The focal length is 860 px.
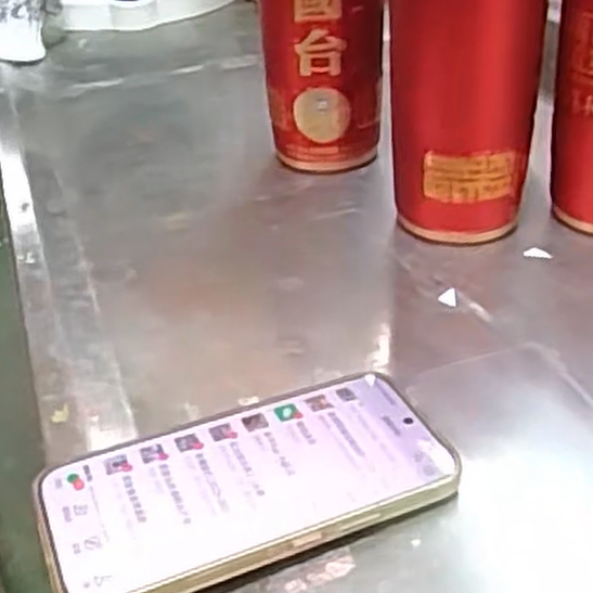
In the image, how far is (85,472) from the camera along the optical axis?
1.131ft

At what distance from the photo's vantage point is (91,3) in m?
0.876

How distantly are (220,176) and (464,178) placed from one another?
194 millimetres

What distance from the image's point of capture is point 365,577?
31.5 centimetres

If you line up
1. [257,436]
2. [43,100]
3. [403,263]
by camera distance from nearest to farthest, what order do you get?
[257,436] < [403,263] < [43,100]

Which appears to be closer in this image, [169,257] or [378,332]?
[378,332]

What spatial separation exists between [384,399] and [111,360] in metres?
0.141

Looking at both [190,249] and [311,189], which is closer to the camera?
[190,249]

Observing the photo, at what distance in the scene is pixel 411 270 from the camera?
48.9 centimetres

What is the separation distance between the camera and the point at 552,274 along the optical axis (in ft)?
1.573

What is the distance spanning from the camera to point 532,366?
41.1cm

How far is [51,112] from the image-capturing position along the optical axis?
2.373 feet

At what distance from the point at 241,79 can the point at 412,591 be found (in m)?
0.547

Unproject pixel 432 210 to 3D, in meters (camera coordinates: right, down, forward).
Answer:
(0.079, -0.050, 0.500)

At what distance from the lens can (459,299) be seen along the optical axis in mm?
460

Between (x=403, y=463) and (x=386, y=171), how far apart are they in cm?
29.0

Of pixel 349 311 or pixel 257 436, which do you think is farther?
pixel 349 311

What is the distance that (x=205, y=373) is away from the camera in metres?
0.420

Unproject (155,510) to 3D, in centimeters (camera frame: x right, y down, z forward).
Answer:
(-5.2, 7.9, 32.6)

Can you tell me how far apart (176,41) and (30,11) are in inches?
6.32

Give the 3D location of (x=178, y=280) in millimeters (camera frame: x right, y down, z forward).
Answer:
(-68, -9, 495)

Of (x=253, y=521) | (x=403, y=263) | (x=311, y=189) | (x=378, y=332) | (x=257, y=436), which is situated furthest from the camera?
(x=311, y=189)
